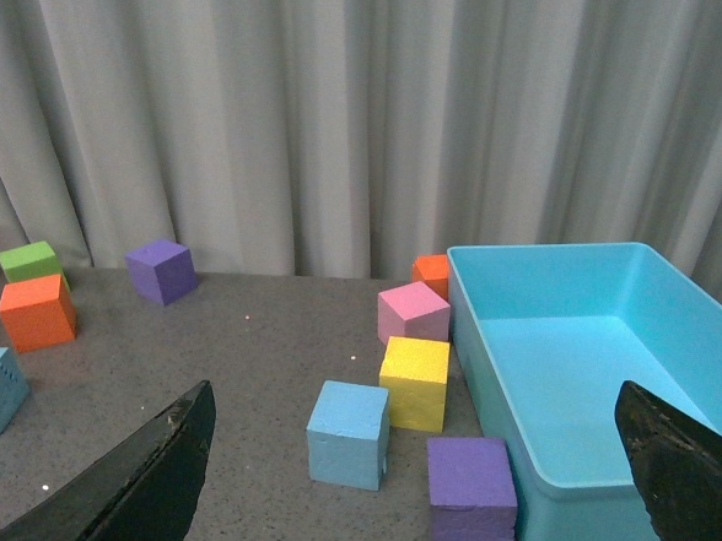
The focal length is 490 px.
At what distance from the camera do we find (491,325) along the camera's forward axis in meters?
0.595

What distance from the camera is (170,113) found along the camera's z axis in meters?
0.639

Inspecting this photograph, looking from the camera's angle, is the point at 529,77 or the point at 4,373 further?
the point at 529,77

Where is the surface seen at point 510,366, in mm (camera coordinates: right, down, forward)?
(163, 105, 528)

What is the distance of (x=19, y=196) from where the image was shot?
0.669 m

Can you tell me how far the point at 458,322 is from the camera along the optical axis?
20.50 inches

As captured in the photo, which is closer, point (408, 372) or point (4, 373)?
point (408, 372)

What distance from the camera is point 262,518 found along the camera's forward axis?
376 mm

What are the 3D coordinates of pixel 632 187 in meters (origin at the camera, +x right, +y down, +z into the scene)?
(0.351, -0.107, 0.626)

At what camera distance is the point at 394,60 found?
2.010 feet

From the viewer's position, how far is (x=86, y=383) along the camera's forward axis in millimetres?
515

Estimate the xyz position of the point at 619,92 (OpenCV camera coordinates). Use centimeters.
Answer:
(32.5, -22.4, 61.3)

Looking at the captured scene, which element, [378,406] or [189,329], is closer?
[378,406]

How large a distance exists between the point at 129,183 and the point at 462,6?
0.467 metres

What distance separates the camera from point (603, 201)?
2.203ft

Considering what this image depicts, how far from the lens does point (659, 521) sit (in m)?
0.085

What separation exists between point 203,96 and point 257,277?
25.1cm

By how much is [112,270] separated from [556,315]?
630 millimetres

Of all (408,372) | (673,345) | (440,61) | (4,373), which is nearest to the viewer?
(408,372)

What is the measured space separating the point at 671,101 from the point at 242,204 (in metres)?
0.544

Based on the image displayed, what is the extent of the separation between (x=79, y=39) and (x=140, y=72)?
69 millimetres

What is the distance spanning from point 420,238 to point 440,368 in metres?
0.296

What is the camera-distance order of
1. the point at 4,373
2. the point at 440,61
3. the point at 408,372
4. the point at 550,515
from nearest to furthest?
the point at 550,515 < the point at 408,372 < the point at 4,373 < the point at 440,61
